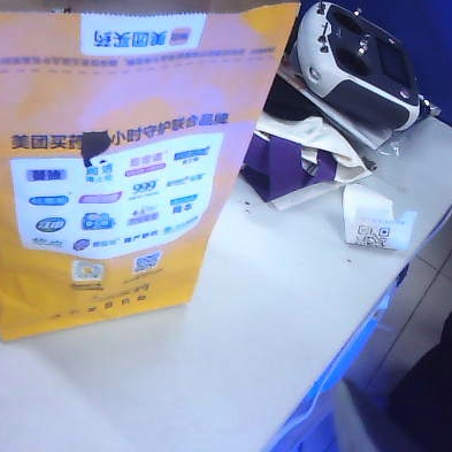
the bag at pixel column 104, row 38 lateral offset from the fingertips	left by 1 inch
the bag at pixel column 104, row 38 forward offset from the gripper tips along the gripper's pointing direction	6 inches
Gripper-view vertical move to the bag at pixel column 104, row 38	up
